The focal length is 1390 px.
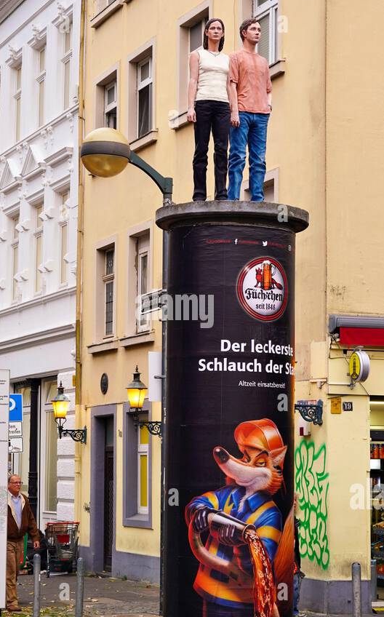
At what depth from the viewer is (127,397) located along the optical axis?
84.2 ft

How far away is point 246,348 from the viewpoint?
13119 mm

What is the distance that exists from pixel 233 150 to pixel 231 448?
128 inches

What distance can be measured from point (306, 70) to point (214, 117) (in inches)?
231

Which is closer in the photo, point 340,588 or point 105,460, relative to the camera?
point 340,588

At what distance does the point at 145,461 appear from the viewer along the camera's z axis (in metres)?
25.3

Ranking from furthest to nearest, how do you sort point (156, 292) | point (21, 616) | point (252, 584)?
point (156, 292) > point (21, 616) > point (252, 584)

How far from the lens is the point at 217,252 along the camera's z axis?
43.2ft

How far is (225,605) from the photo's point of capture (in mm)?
12723

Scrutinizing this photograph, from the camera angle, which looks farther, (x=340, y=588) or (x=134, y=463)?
(x=134, y=463)

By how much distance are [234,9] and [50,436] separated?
1202cm

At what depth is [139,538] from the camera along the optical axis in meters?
24.8

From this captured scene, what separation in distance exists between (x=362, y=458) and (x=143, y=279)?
8.24 meters

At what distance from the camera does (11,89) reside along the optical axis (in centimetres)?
3437

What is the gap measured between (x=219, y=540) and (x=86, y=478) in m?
15.2

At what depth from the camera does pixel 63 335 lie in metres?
29.3

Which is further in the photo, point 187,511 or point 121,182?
point 121,182

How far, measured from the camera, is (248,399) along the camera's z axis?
13.1 meters

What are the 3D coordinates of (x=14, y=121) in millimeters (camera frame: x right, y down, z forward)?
(-4346, -4558, 34008)

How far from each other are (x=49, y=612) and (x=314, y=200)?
262 inches

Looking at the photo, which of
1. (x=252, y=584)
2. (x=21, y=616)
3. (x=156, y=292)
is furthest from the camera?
(x=156, y=292)

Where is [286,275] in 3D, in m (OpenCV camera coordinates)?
(0.91, -0.32, 13.42)

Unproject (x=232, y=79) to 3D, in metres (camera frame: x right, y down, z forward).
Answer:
(0.41, -2.33, 14.20)
